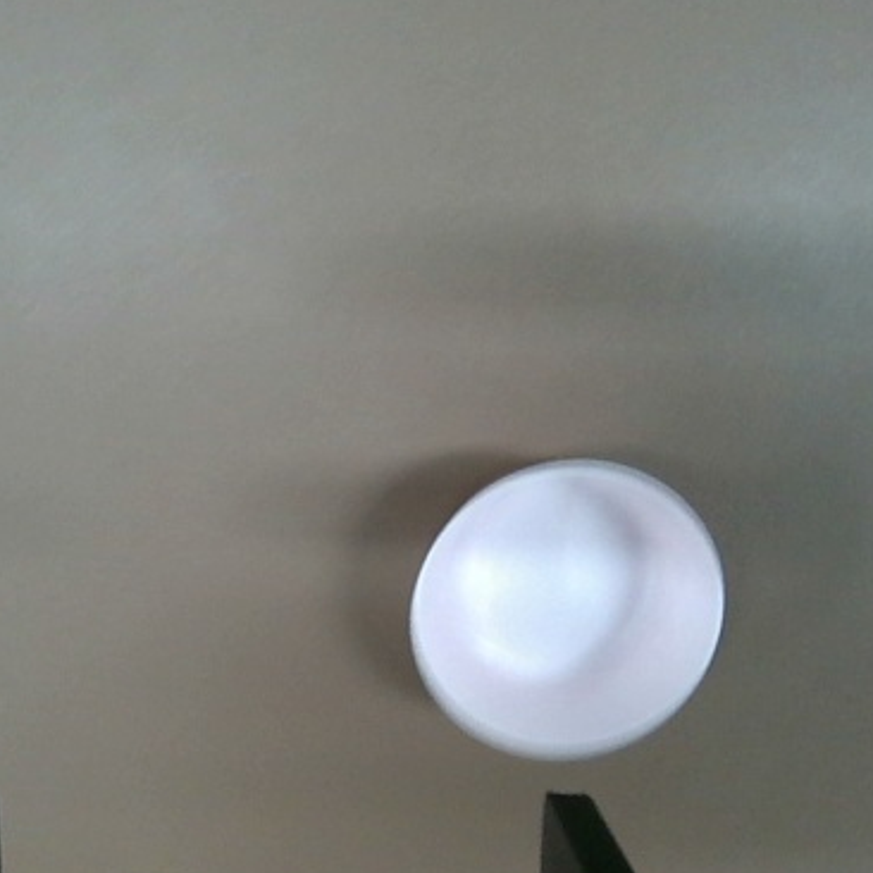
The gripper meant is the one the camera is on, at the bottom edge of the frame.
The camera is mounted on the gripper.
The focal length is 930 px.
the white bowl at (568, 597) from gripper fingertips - 25.8 cm
